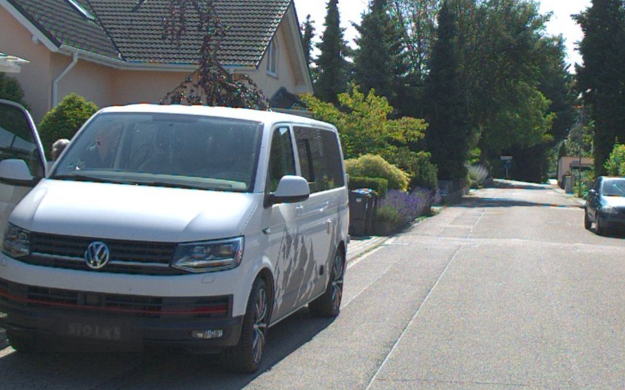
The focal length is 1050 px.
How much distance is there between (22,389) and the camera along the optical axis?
6.71 metres

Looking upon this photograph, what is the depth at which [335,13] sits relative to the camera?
153 ft

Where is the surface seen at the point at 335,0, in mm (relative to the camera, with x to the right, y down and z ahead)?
(1016, -8344, 46690)

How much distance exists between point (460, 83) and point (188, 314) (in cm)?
4296

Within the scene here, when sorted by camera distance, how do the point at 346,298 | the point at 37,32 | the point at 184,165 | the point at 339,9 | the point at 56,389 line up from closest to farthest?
the point at 56,389, the point at 184,165, the point at 346,298, the point at 37,32, the point at 339,9

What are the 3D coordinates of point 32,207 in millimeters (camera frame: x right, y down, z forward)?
(-1946, 79, 7397)

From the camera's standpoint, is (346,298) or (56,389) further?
(346,298)

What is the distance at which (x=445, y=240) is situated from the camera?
2089cm

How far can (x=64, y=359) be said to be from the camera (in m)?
7.59

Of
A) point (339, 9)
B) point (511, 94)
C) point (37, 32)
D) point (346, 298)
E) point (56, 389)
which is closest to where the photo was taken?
point (56, 389)

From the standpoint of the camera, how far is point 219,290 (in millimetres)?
7124

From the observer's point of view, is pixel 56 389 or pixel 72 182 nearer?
pixel 56 389

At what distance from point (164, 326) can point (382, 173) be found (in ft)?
69.3

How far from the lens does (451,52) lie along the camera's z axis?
48275 mm

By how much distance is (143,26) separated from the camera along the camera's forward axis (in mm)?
33136

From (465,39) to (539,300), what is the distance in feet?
142

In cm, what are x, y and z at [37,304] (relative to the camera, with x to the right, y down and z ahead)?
(-188, 72, 733)

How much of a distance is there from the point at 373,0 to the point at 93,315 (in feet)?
139

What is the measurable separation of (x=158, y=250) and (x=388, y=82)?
1513 inches

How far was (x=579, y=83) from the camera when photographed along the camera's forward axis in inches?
2039

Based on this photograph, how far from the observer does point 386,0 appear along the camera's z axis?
5231 cm

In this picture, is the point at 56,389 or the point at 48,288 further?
the point at 48,288

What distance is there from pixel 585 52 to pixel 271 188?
1829 inches
